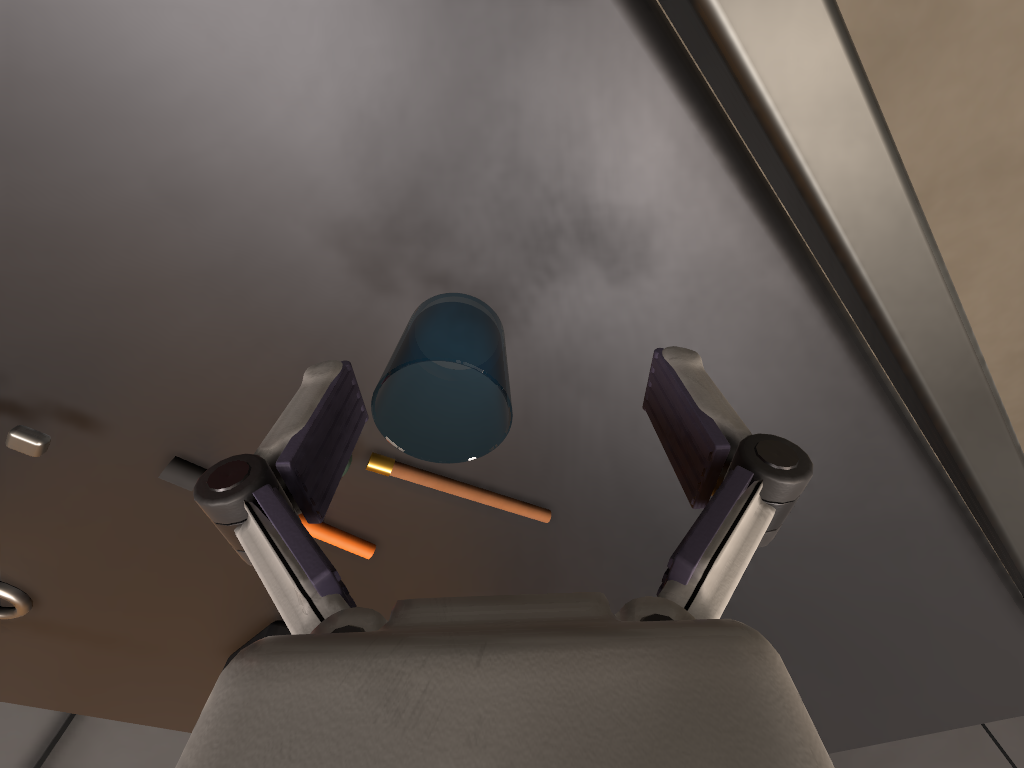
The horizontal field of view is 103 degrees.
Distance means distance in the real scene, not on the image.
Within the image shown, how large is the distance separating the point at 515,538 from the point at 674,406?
9.69 inches

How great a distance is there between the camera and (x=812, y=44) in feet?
0.398

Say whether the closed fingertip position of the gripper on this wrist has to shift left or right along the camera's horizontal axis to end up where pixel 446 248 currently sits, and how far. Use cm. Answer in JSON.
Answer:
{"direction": "left", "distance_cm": 2.7}

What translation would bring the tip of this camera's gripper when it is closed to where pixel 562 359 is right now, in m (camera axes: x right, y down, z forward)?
(0.031, -0.013, 0.087)

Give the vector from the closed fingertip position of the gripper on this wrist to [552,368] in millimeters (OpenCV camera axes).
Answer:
(25, -8, 91)

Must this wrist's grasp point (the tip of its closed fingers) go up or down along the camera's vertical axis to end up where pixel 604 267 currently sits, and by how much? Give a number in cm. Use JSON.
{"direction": "up", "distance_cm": 5.5}

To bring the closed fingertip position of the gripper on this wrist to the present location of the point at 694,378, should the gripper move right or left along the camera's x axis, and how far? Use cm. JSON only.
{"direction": "right", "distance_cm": 5.4}

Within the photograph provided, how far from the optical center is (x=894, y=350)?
0.627 ft

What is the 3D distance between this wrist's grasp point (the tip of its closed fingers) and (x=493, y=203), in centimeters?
8.7

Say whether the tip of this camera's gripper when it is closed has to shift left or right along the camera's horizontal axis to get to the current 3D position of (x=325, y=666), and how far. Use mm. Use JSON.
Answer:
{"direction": "left", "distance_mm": 20}

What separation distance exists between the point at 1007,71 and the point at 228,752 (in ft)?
4.876

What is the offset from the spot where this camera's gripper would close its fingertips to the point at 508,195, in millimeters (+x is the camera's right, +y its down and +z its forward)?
(1, -80, 36)

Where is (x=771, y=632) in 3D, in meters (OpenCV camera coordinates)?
(0.286, 0.274, 0.446)

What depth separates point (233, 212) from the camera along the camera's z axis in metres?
0.175

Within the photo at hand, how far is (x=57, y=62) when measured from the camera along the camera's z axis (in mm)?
144

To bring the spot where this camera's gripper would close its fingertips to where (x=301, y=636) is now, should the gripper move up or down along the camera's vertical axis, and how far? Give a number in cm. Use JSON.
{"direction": "down", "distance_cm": 3.4}

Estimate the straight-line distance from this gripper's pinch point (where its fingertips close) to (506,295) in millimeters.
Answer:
77

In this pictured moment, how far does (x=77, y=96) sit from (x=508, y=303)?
0.591 ft

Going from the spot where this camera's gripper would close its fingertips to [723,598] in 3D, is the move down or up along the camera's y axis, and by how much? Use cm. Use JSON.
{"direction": "down", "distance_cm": 3.9}

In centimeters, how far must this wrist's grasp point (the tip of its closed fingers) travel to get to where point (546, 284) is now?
8.0
